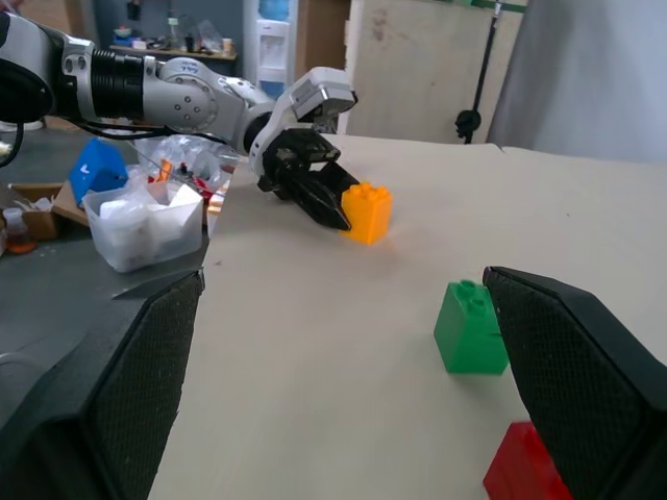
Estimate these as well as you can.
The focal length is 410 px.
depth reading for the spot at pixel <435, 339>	24.8 centimetres
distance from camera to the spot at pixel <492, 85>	108.1 centimetres
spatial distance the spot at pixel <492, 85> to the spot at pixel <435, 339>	103.4 centimetres
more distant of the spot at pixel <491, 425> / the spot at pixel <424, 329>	the spot at pixel <424, 329>
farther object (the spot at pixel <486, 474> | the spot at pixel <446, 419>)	the spot at pixel <446, 419>
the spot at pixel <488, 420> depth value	19.8 centimetres
